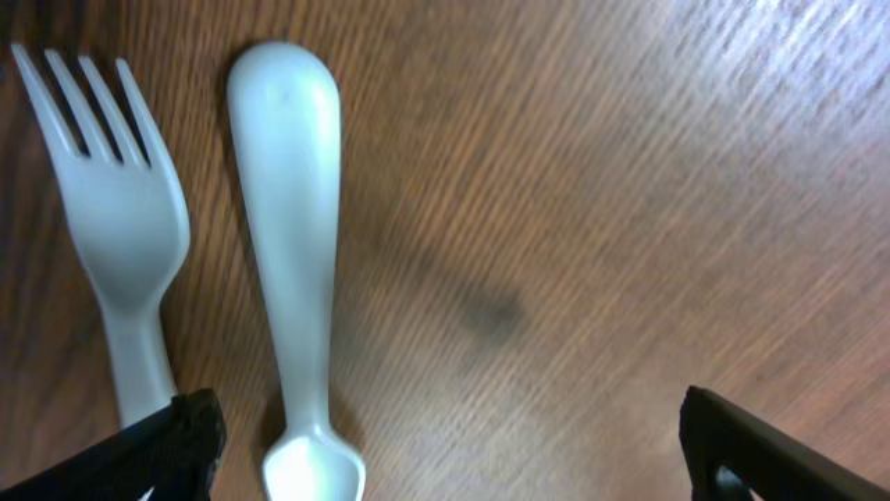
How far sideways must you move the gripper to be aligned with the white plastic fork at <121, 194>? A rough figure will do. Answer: 3 in to the left, roughly.
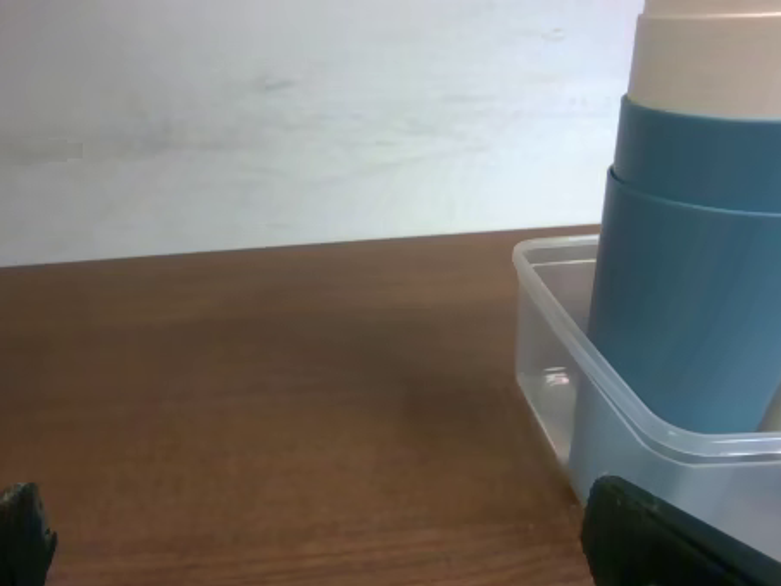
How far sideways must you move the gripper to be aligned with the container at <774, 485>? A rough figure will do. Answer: 7 in to the right, roughly.
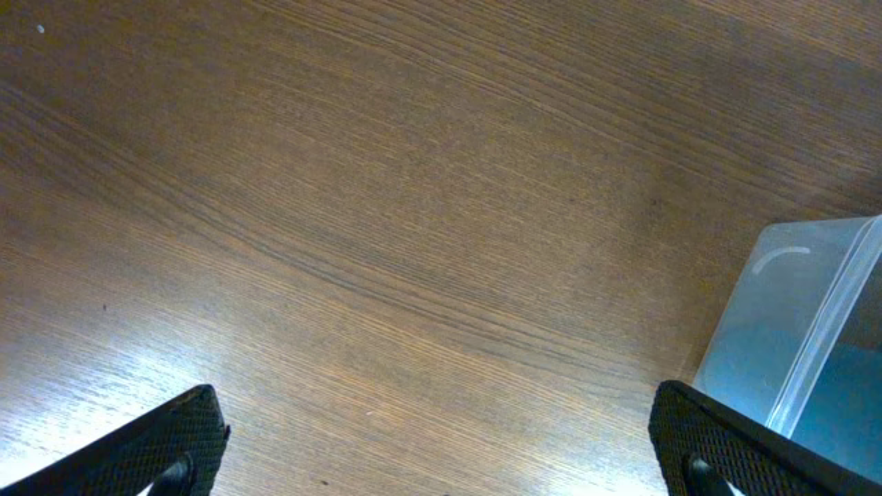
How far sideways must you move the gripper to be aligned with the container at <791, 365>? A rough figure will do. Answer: 7 in to the right, roughly.
